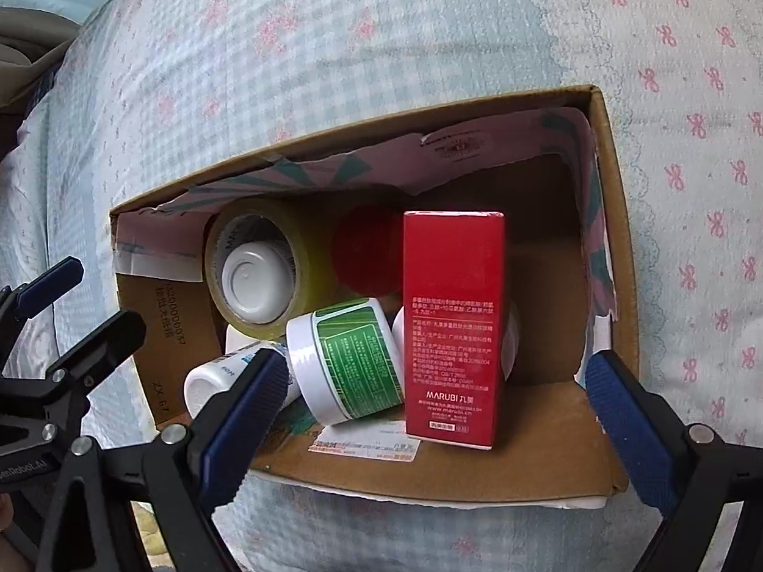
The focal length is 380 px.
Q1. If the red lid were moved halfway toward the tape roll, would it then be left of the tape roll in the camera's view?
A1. No

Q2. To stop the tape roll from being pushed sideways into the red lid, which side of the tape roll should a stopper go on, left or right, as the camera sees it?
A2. Right

